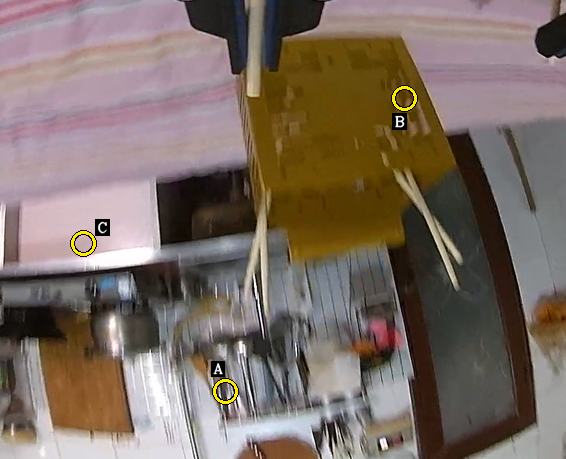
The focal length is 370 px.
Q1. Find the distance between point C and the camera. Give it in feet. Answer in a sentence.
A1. Judging by eye, point C is 3.4 feet from the camera.

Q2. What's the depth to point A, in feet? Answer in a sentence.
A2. Seen from the camera, point A lies at a depth of 4.6 feet.

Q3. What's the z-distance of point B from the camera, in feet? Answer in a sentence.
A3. Judging by eye, point B is 0.9 feet from the camera.

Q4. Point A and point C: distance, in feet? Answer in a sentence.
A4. A string stretched from point A to point C would measure 2.6 feet.

